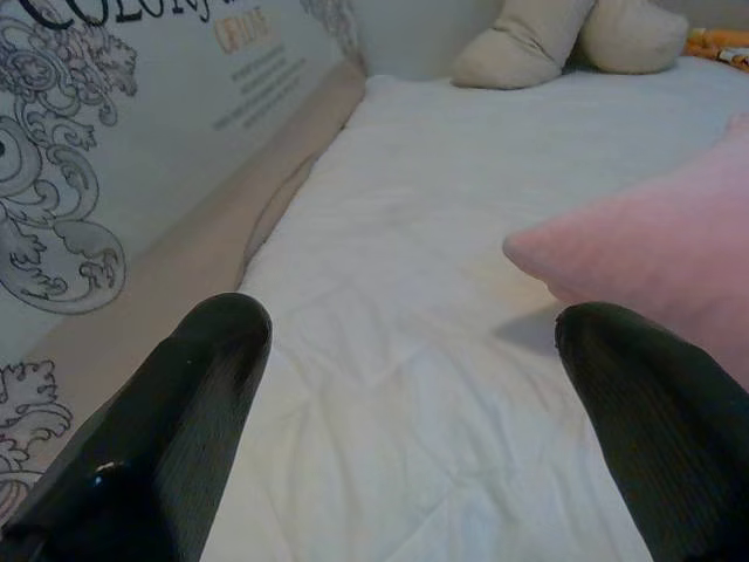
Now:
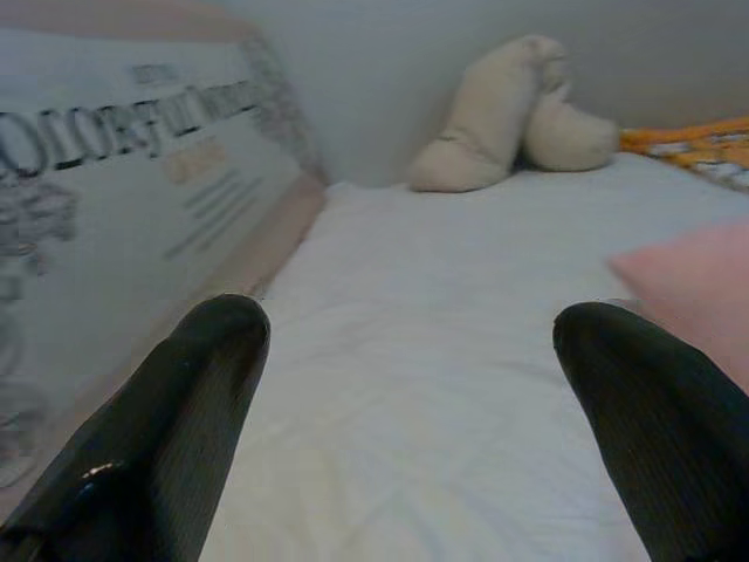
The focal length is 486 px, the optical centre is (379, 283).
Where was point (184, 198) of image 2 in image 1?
[233, 69]
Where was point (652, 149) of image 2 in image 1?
[723, 52]
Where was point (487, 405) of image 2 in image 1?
[523, 283]
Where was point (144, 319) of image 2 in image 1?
[199, 183]
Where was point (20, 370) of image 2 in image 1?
[98, 212]
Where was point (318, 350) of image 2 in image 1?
[361, 228]
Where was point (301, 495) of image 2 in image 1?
[348, 343]
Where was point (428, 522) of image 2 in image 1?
[464, 371]
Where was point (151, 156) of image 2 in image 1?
[202, 19]
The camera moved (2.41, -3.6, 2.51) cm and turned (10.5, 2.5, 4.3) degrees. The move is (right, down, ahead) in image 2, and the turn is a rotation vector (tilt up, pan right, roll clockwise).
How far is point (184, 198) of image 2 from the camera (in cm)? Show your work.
In image 1: (233, 69)
Lens distortion: small
With the camera's turn undone = (233, 69) rotated by (-10.5, -2.5, -4.3) degrees = (207, 178)
Parallax in x = 207 − 184 = 23 px
Pixels from centre = 207 − 379 = -172 px
Depth = (focal length × move right − pixels from centre × move ahead) ÷ parallax = (486 × 2.41 − (-172) × 2.51) ÷ 23 = (1171.26 − (-431.72)) ÷ 23 = 1602.98 ÷ 23 = 69.7 cm
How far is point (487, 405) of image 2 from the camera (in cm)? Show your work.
In image 1: (523, 283)
Lens distortion: small
With the camera's turn undone = (523, 283) rotated by (-10.5, -2.5, -4.3) degrees = (505, 362)
Parallax in y = 362 − 405 = -43 px
Pixels from centre = 362 − 283 = 79 px
Depth = (focal length × move down − pixels from centre × move ahead) ÷ parallax = (486 × (-3.6) − 79 × 2.51) ÷ (-43) = (-1749.6 − 198.29) ÷ (-43) = -1947.89 ÷ (-43) = 45.3 cm
